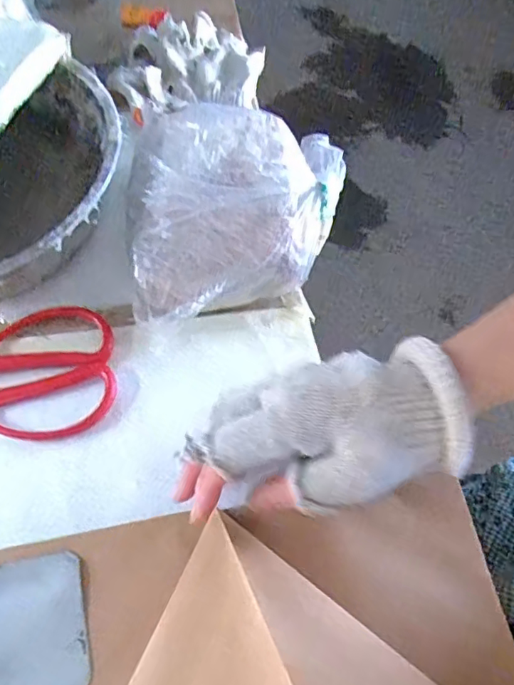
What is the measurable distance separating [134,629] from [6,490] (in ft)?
0.391

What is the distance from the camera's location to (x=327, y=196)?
393 millimetres

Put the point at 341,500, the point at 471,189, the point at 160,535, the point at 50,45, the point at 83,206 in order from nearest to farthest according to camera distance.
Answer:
the point at 341,500
the point at 160,535
the point at 83,206
the point at 50,45
the point at 471,189

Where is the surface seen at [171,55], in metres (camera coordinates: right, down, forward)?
(-0.078, -0.263, 0.491)

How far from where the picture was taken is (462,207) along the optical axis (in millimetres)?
1341

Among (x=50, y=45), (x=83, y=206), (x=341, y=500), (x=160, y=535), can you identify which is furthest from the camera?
(x=50, y=45)

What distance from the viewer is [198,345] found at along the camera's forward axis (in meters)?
0.388

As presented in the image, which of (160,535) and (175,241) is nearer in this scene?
(160,535)

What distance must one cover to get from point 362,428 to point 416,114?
4.637ft

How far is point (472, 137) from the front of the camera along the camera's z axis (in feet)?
4.491

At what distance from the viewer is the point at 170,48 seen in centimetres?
49.3

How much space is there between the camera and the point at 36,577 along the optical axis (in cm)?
30.9

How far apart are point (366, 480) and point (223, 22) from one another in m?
0.508

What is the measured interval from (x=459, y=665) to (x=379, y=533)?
0.254 ft

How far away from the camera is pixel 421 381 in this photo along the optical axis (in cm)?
28.5

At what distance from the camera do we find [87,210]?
1.159 ft

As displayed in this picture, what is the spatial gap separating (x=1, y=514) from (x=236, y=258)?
21.9 cm

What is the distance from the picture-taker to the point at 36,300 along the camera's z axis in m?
0.403

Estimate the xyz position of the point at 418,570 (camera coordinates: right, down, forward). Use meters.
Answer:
(0.096, 0.136, 0.320)

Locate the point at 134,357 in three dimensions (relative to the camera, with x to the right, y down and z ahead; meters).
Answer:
(-0.088, 0.010, 0.384)

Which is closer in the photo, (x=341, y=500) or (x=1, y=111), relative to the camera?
(x=341, y=500)

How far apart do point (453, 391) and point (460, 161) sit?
1262 millimetres

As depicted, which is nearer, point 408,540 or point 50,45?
point 408,540
